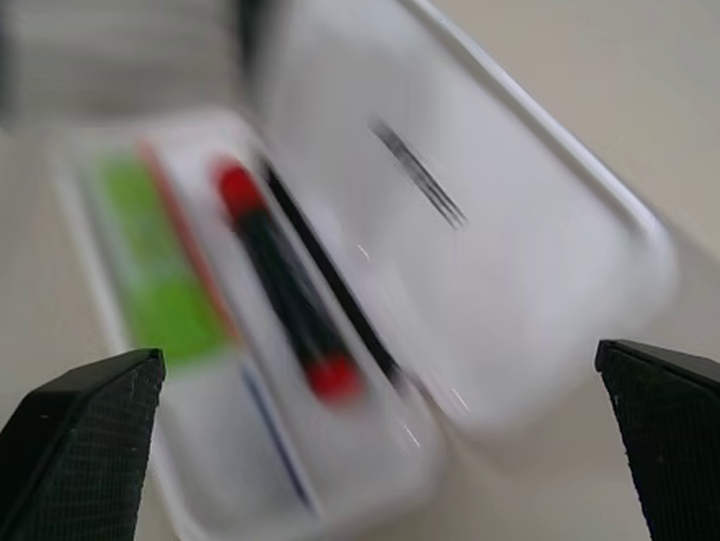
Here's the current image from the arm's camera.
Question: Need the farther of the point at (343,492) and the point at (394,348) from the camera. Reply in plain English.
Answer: That would be the point at (394,348).

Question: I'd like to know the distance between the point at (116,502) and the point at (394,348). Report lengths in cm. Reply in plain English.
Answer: Straight line: 16.7 centimetres.

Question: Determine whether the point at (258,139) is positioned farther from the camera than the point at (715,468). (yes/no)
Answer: Yes

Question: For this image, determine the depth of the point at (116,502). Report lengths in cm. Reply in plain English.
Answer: Looks like 7.8 centimetres.

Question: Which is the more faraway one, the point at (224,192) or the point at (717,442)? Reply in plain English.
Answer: The farther one is the point at (224,192).

